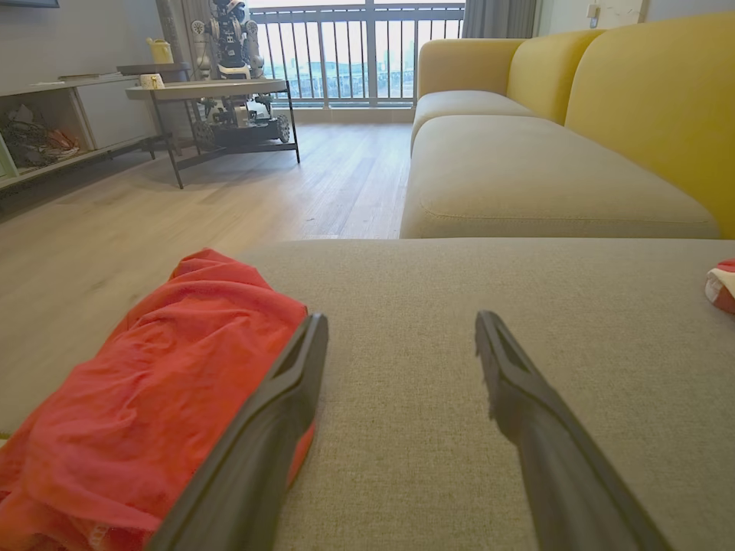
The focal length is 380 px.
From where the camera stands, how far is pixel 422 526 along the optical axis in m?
0.19

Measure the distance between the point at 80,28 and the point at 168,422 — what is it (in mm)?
2743

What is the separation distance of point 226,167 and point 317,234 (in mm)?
1091

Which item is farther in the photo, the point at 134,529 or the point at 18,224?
the point at 18,224

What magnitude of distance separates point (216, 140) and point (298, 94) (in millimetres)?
1214

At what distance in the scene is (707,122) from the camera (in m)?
0.63

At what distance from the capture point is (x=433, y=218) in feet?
2.16

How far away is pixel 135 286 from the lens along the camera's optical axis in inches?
43.69

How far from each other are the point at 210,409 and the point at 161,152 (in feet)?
8.97

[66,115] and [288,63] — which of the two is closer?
[66,115]

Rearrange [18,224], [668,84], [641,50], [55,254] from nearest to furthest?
1. [668,84]
2. [641,50]
3. [55,254]
4. [18,224]

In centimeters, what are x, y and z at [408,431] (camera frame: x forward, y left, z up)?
(23.0, -2.5, -9.5)

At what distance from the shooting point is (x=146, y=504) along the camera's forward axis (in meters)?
0.17

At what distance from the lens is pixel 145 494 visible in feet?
0.58

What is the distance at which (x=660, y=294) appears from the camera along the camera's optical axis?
32.0cm

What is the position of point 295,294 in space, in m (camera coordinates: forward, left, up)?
(0.374, 0.070, -0.018)

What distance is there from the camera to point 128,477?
0.586 ft

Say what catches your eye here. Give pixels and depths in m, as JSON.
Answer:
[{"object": "dark-legged side table", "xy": [214, 88], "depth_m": 1.662}, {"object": "balcony railing", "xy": [368, 46], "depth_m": 2.984}]
